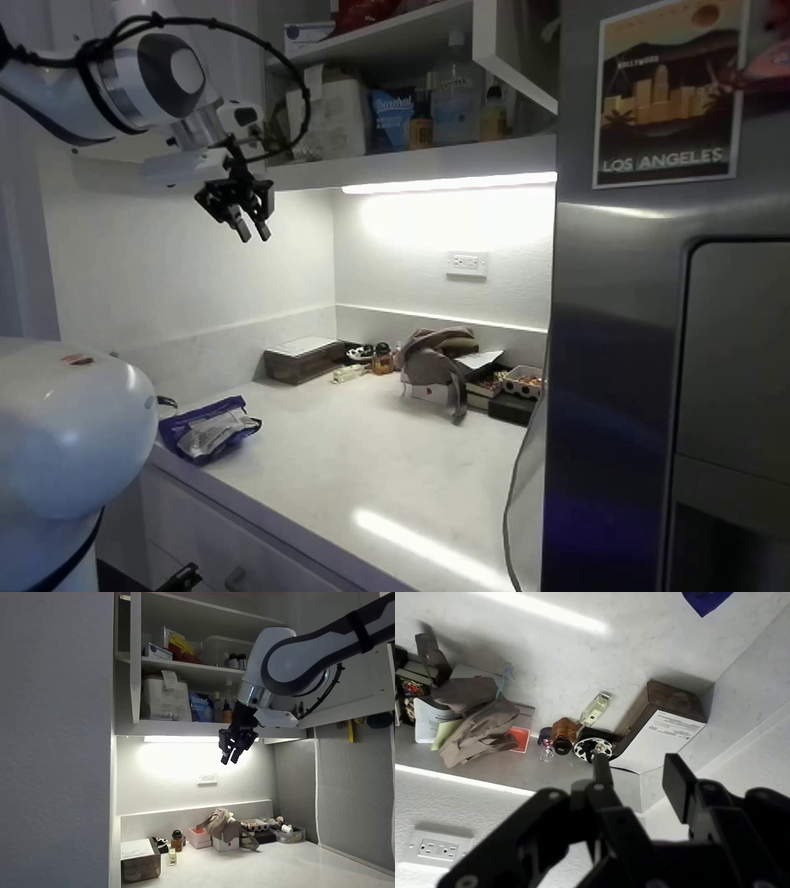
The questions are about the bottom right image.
Query: Find the depth of the point at [727, 641]. Roughly is fine.
Result: Approx. 21in
Query: Find the depth of the point at [426, 837]. Roughly is fine.
Result: Approx. 22in
Query: Find the depth of the point at [666, 690]. Roughly is fine.
Result: Approx. 24in
Query: Find the depth of the point at [762, 619]. Roughly is fine.
Result: Approx. 20in
Query: Find the depth of the point at [670, 691]. Roughly is fine.
Result: Approx. 24in
Query: Find the depth of the point at [753, 747]. Roughly is fine.
Result: Approx. 19in
Query: From the point at [426, 837], how far is the point at [727, 641]? Roughly is fine.
Result: Approx. 26in
